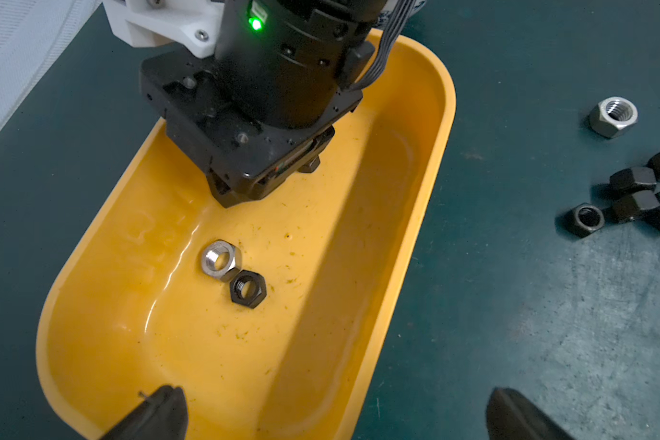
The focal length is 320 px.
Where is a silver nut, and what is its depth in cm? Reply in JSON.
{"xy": [615, 114], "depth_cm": 22.9}
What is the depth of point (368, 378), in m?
0.136
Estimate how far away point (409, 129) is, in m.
0.233
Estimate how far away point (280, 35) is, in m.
0.110
